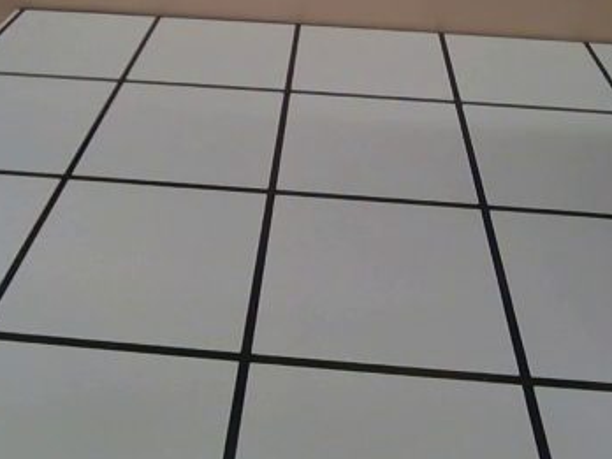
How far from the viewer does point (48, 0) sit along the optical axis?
48.0 centimetres

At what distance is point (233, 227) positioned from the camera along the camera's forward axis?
1.008 feet

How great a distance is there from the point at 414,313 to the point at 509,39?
0.279 meters

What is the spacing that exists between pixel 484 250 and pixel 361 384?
93 millimetres

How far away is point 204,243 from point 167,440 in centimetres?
9.6

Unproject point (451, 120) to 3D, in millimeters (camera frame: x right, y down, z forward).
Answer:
(81, -61, 387)

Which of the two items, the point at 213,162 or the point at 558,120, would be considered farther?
the point at 558,120

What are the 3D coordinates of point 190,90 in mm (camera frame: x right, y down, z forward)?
(-67, -81, 401)

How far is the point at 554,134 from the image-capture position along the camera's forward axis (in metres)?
0.381

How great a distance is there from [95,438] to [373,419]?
0.090 m

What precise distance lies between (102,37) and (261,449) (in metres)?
0.324

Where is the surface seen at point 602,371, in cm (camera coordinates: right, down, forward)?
(10.6, 5.1, 25.5)

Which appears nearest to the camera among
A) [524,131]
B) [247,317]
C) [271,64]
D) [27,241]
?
[247,317]

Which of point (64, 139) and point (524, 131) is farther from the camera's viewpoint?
point (524, 131)

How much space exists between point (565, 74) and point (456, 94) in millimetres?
81

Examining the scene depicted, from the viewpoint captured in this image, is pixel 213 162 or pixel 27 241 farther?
pixel 213 162

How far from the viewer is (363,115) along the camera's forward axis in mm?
388

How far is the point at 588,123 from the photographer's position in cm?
39.3

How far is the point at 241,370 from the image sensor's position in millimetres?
247

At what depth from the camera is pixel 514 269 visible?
29.5cm

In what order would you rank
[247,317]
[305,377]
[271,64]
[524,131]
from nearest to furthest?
[305,377], [247,317], [524,131], [271,64]

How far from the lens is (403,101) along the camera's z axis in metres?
0.403

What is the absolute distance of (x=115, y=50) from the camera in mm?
438
